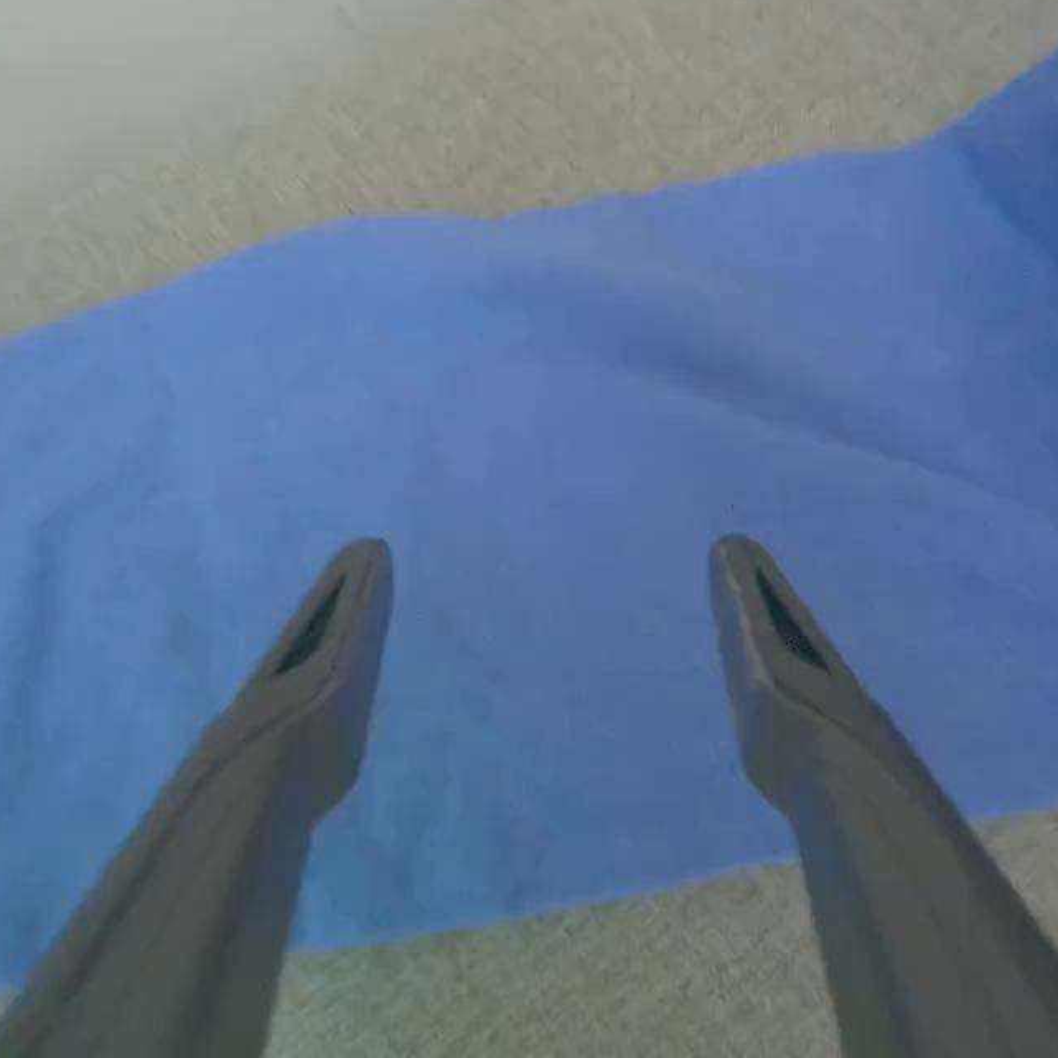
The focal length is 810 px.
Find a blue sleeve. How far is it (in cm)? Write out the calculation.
Location: (589, 368)
Endpoints: (524, 212), (619, 895)
Size in the image = sqrt((619 - 524)^2 + (895 - 212)^2) = 690 px
Physical size: about 12.8 cm
Distance = focal length * physical size / size in the image = 810 * 12.8 / 690 = 15.0 cm
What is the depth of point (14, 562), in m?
0.145
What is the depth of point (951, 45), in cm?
19.8
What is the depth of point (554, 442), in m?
0.153
